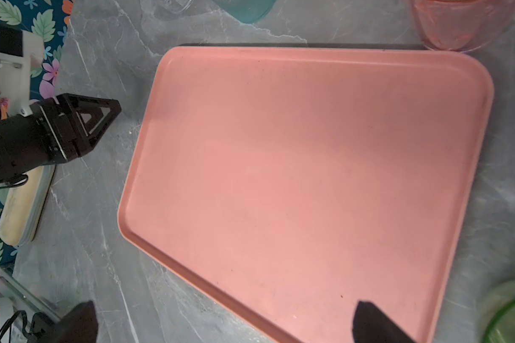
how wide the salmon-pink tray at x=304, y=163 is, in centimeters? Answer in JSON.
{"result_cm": 38.3}
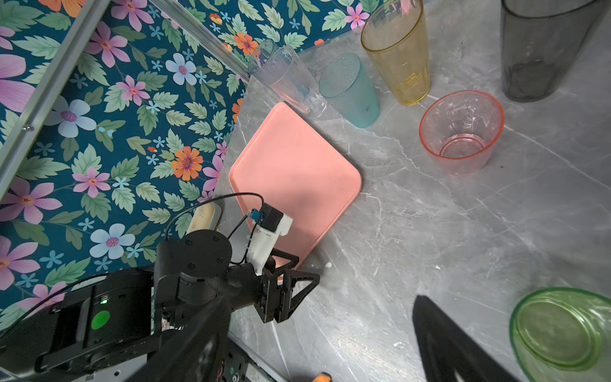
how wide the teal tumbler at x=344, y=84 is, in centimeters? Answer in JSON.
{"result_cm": 7.5}
